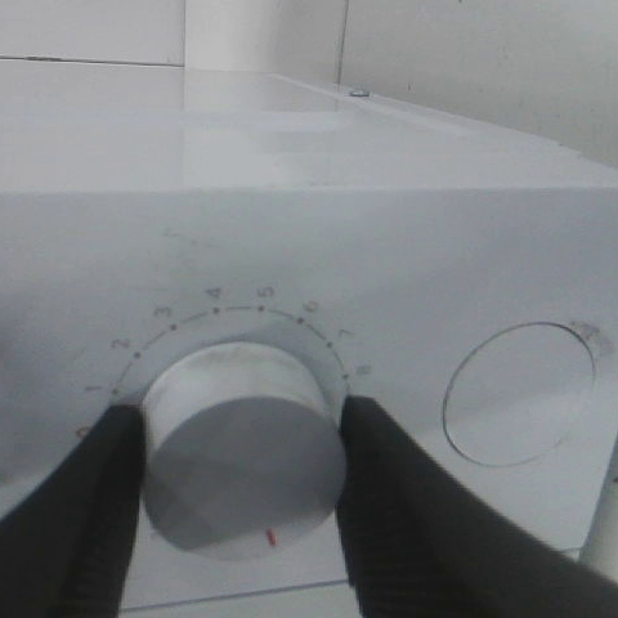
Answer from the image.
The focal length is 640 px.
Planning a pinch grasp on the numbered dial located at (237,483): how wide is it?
approximately 3.2 cm
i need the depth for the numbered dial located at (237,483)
approximately 10.8 cm
